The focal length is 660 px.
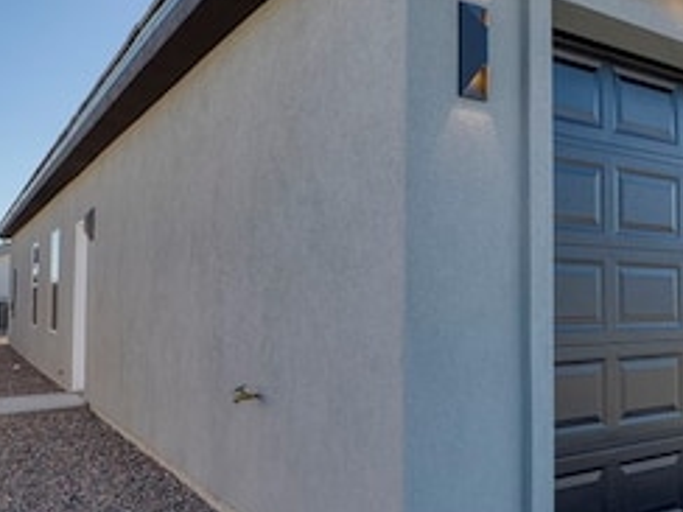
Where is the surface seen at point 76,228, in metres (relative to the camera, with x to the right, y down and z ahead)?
(-3.89, -0.43, 10.51)

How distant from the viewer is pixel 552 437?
2997mm

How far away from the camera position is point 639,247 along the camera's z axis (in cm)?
357

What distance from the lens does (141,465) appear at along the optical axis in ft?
19.3

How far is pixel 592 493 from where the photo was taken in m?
3.35

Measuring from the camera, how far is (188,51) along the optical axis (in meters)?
5.09

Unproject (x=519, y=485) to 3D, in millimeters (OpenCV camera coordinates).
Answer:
(819, 1026, 2852)

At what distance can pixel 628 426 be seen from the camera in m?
3.48

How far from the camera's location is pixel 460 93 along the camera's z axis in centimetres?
277

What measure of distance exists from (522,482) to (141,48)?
14.6 ft

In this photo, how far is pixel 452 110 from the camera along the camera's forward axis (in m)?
2.75

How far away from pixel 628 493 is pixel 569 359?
92cm

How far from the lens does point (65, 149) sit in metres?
9.39

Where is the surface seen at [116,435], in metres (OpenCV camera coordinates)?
(-2.28, 1.88, 7.20)

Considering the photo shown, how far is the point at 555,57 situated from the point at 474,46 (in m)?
0.86
